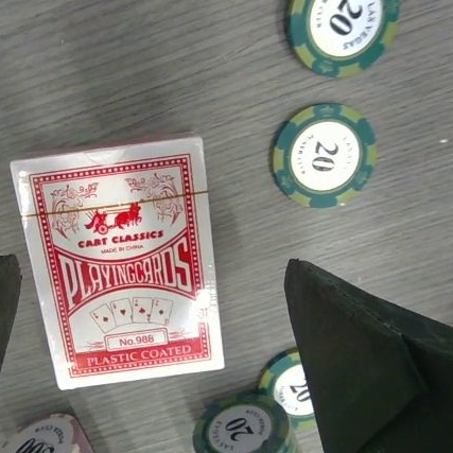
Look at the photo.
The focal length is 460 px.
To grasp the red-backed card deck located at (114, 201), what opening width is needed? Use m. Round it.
About 0.06 m.
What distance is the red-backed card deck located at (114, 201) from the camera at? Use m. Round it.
About 0.16 m.
